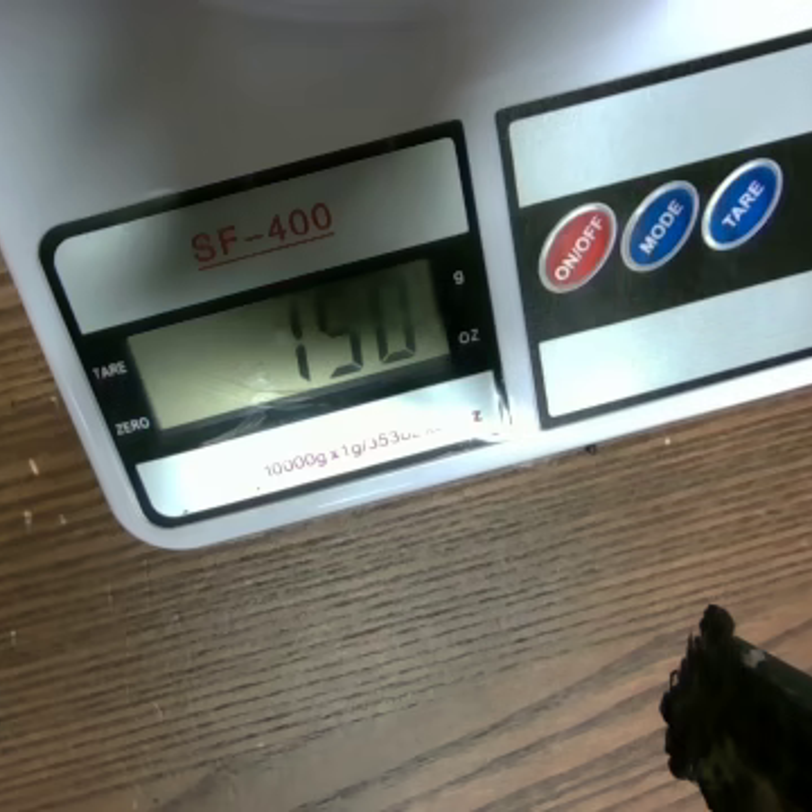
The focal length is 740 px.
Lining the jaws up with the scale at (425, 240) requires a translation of 0.01 m to the right and 0.04 m up.
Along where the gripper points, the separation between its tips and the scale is 0.05 m.
